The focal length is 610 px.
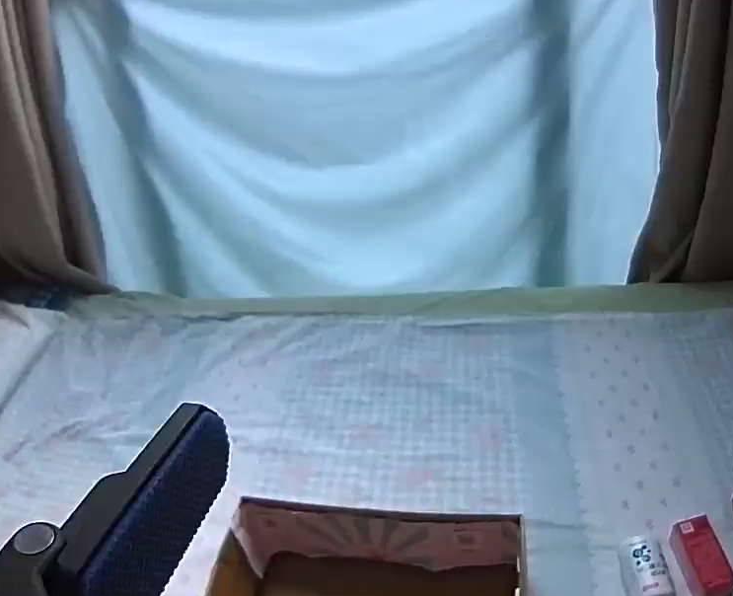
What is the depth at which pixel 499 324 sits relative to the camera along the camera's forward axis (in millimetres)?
997

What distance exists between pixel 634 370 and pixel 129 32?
118.2 centimetres

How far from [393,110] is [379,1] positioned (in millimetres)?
216

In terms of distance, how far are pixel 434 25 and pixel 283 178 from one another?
0.447 m

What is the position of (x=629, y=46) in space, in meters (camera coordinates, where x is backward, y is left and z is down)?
(-1.007, -0.487, -0.476)

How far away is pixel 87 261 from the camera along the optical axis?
135.7cm

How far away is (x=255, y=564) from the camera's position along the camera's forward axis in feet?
2.120

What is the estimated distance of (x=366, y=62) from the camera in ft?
3.653

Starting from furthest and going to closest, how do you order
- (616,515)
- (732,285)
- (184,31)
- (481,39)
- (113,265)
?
(113,265) > (184,31) > (481,39) > (732,285) > (616,515)

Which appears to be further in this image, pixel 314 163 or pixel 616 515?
pixel 314 163

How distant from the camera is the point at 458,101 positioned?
1.124 metres

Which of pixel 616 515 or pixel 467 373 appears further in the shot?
pixel 467 373

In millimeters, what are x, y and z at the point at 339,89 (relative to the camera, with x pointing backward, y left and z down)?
(-1150, 61, -404)

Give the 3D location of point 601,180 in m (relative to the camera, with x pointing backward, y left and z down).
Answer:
(-1.159, -0.473, -0.239)

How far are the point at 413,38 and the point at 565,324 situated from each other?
0.595m

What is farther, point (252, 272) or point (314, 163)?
point (252, 272)

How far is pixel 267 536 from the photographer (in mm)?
678

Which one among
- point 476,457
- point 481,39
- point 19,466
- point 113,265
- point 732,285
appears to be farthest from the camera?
point 113,265

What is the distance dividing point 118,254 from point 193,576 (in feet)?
3.284

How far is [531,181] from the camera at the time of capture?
1186mm

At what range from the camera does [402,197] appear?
1.249 m

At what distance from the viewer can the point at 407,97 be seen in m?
1.136

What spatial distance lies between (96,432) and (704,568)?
880 millimetres
